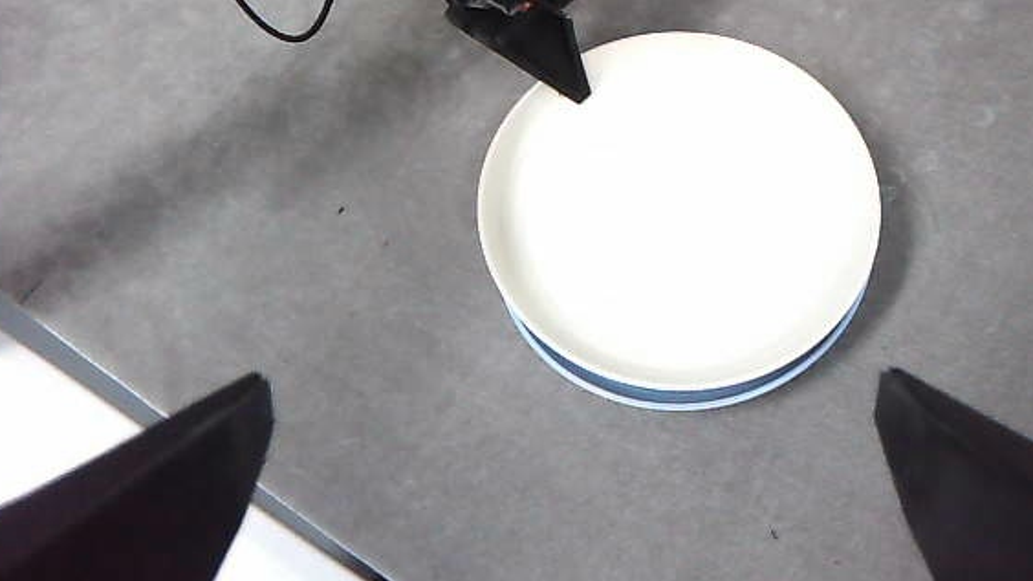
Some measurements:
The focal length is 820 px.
Question: Is the white plate at 678,224 too big across to fit between gripper fingers set to 10cm? Yes or no?
Answer: Yes.

Question: Which way does the white plate at 678,224 need to move, left or right, to be horizontally centred in the photo?
Answer: Left.

